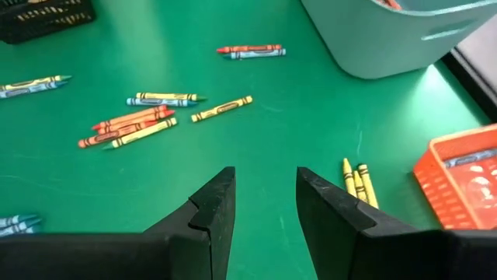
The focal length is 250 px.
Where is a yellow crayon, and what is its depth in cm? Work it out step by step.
Position in the image: (169, 123)
Edge pixels: (103, 148), (175, 120)
Size in pixels = sqrt((175 - 103)^2 + (148 - 120)^2) = 77 px
Physical size ≈ 9.0 cm
Distance from the camera = focal length * physical size / size in pixels = 250 * 9.0 / 77 = 29.2 cm
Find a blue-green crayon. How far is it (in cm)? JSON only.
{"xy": [14, 220], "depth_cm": 25.4}
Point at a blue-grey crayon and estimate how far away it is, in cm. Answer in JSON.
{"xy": [133, 101], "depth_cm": 32.1}
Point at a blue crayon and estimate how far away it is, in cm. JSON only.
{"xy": [278, 53], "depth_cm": 36.0}
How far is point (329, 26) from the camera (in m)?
0.337
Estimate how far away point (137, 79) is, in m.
0.342
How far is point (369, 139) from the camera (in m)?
0.304
